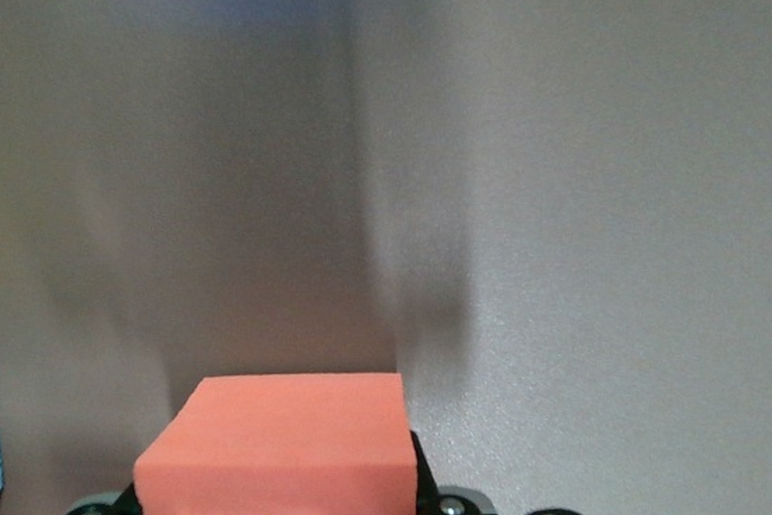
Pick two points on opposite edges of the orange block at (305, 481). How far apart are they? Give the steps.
Actual span: about 5.9 cm
Endpoints: (134, 481), (415, 481)
Apparent span = 415 - 134 = 281 px
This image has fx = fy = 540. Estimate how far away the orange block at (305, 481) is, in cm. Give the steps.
Depth = focal length * actual span / apparent span = 540 * 5.9 / 281 = 11.3 cm
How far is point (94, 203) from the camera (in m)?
0.173
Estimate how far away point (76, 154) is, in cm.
17.2
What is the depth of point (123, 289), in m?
0.176
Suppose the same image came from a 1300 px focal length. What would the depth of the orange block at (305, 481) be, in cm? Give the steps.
Depth = focal length * actual span / apparent span = 1300 * 5.9 / 281 = 27.3 cm
